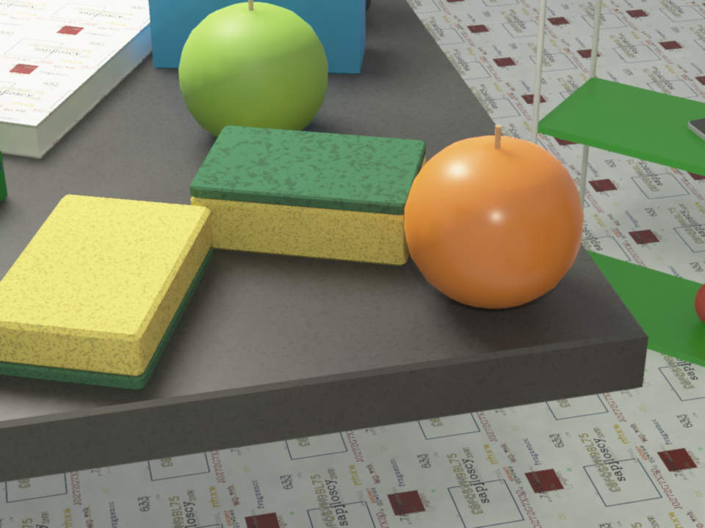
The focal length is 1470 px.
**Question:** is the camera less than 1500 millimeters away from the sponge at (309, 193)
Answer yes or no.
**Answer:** yes

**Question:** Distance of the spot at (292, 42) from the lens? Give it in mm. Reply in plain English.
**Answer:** The distance between the lens and the spot at (292, 42) is 730 millimeters.

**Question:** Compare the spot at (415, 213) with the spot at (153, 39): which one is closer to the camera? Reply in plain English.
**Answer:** In the depth comparison of the spot at (415, 213) and the spot at (153, 39), the closer one is the spot at (415, 213).

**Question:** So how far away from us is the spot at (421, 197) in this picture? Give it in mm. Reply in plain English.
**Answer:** The distance from the camera to the spot at (421, 197) is 609 millimeters.

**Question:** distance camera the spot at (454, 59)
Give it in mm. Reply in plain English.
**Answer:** Relative to the camera, the spot at (454, 59) sits at a depth of 2897 millimeters.

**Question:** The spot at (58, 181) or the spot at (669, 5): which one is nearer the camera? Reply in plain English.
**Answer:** Between the spot at (58, 181) and the spot at (669, 5), the one more in the foreground is the spot at (58, 181).

